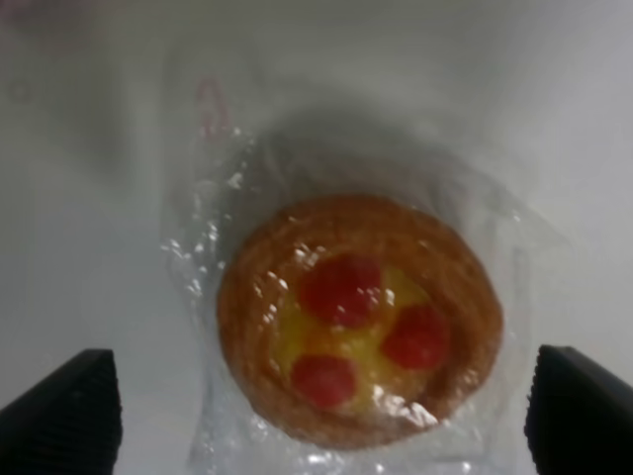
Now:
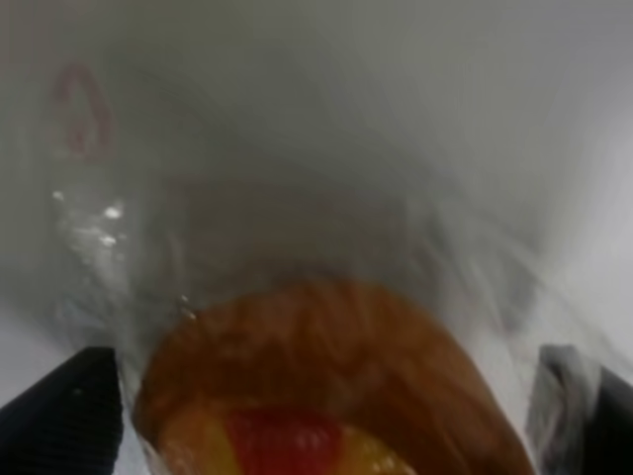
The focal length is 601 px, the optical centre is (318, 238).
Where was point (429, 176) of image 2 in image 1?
[431, 155]
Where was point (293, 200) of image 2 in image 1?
[341, 172]
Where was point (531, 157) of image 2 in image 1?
[497, 140]
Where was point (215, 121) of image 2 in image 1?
[292, 118]
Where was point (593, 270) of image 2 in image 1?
[551, 223]
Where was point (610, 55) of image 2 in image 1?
[542, 72]
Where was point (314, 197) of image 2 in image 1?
[354, 170]
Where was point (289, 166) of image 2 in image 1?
[338, 148]
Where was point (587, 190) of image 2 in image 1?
[537, 163]
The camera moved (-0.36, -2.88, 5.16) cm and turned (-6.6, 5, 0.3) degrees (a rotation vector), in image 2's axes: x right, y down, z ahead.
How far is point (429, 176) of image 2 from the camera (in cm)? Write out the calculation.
Match in image 1: (431, 155)
Lens distortion: small
Corrected for the turn = (431, 155) rotated by (6.6, -5, -0.3) degrees = (379, 84)
Parallax in y = 84 - 176 = -92 px
Pixels from centre = 84 - 238 = -154 px
Depth = (focal length × move down - pixels from centre × move ahead) / parallax = (601 × (-2.88) - (-154) × 5.16) / (-92) = (-1730.88 - (-794.64)) / (-92) = -936.24 / (-92) = 10.2 cm
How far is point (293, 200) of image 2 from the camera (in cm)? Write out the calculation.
Match in image 1: (341, 172)
Lens distortion: small
Corrected for the turn = (341, 172) rotated by (6.6, -5, -0.3) degrees = (288, 101)
Parallax in y = 101 - 200 = -99 px
Pixels from centre = 101 - 238 = -137 px
Depth = (focal length × move down - pixels from centre × move ahead) / parallax = (601 × (-2.88) - (-137) × 5.16) / (-99) = (-1730.88 - (-706.92)) / (-99) = -1023.96 / (-99) = 10.3 cm
